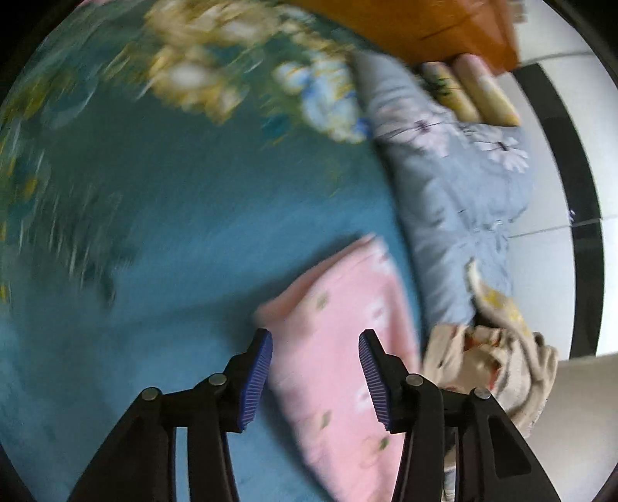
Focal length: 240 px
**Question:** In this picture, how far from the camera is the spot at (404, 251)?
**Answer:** 31.9 cm

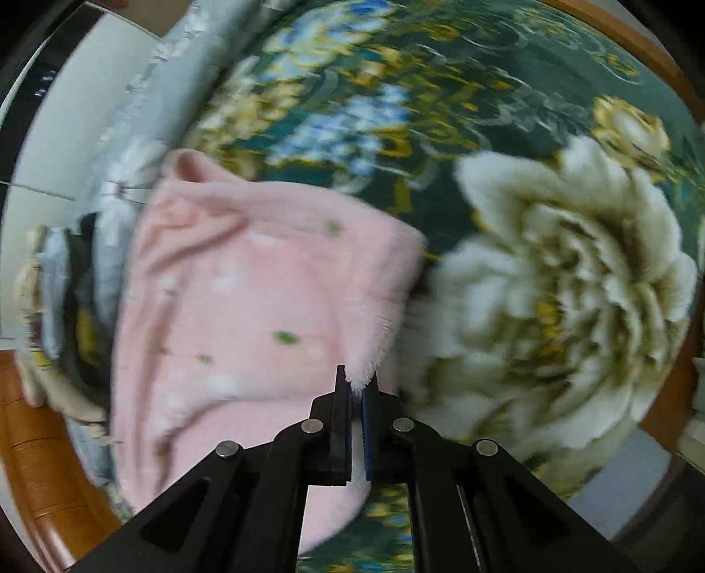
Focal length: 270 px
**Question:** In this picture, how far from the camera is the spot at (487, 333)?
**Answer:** 14.6 cm

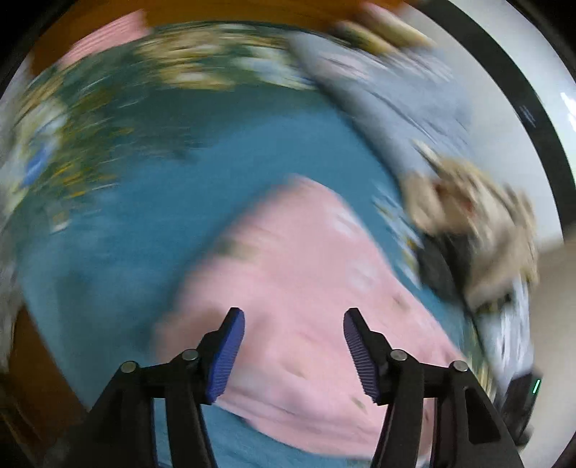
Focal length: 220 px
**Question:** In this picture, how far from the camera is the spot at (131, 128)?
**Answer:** 21.4 cm

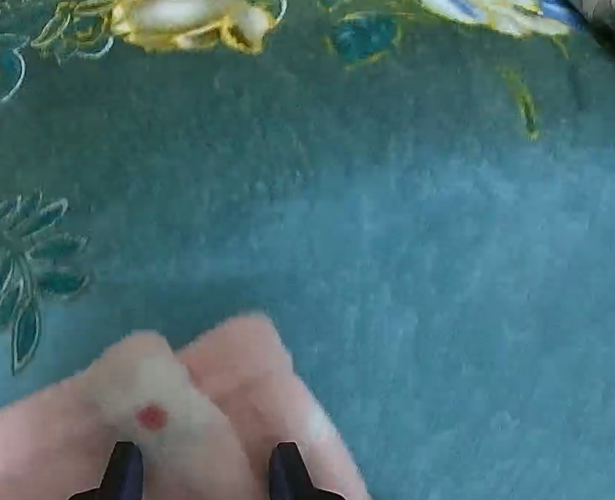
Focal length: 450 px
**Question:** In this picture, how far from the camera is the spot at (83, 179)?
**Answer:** 17.5 cm

